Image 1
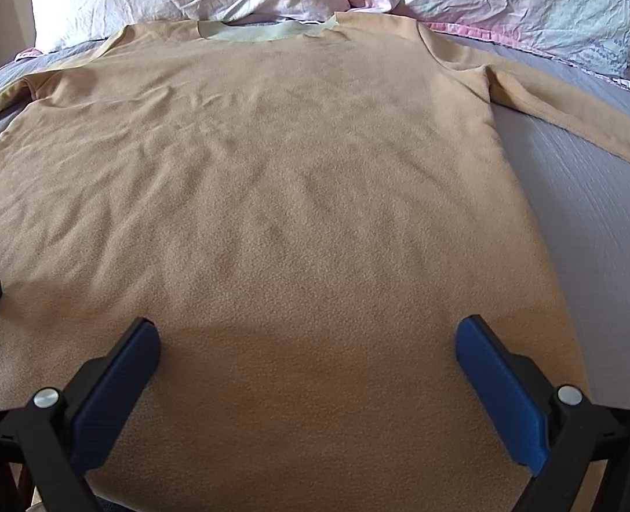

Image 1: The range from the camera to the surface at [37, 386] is 3.8 inches.
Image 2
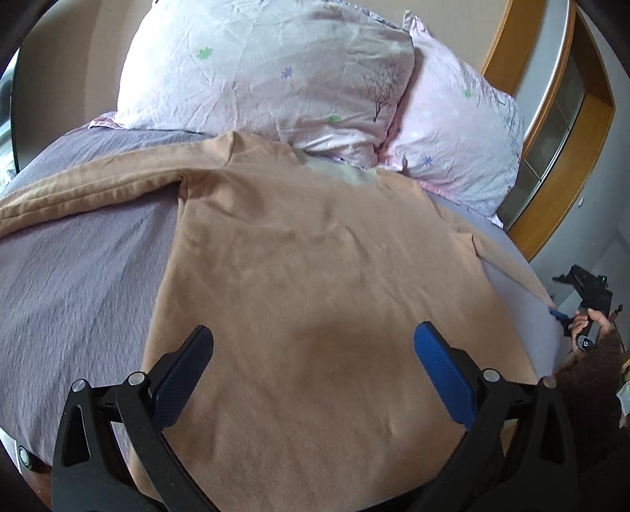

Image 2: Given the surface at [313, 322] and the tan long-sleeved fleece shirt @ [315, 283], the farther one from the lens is the tan long-sleeved fleece shirt @ [315, 283].
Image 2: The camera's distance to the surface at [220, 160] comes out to 10.5 inches.
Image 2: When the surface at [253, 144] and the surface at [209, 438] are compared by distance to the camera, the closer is the surface at [209, 438].
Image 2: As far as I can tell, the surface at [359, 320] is 6.9 inches from the camera.
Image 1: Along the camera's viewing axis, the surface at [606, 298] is 5.0 inches out.
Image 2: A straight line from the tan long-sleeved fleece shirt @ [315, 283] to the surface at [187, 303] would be 3.8 inches long.
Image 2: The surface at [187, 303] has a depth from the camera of 5.3 inches.
